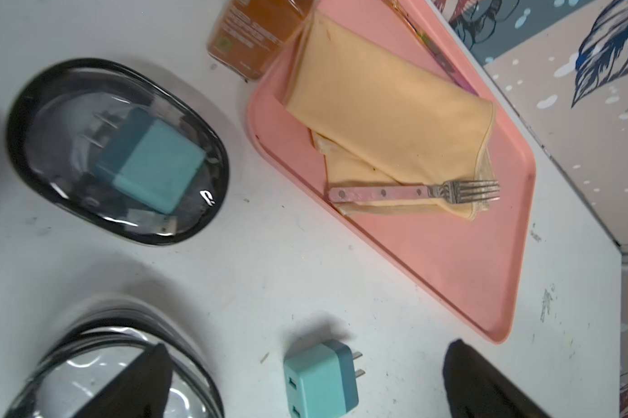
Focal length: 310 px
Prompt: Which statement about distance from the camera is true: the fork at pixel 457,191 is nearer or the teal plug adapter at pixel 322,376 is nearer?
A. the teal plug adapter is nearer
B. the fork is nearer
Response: A

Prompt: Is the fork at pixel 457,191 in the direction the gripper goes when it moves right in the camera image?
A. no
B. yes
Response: B

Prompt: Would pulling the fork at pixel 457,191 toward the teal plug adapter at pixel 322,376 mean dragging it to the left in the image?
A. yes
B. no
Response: A

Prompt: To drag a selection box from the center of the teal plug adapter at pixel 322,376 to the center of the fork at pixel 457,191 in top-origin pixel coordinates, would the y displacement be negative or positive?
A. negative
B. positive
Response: A

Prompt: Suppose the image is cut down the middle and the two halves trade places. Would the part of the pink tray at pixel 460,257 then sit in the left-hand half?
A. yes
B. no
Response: A

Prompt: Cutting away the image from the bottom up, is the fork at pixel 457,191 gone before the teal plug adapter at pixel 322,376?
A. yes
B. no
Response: B

